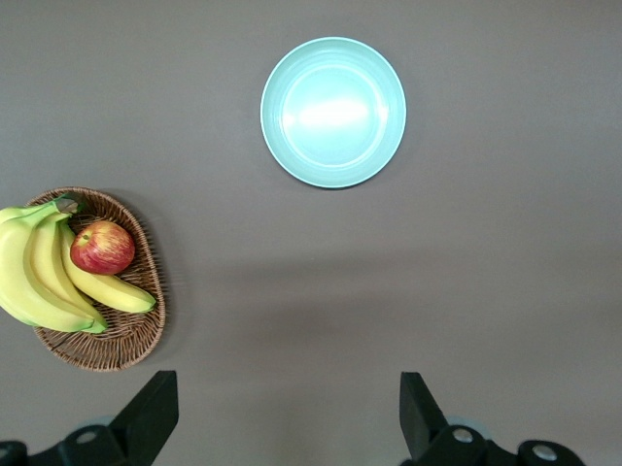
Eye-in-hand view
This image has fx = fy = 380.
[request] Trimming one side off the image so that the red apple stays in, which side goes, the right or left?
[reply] right
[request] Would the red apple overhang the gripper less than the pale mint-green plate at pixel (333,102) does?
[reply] yes
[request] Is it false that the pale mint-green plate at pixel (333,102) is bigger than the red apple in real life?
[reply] no
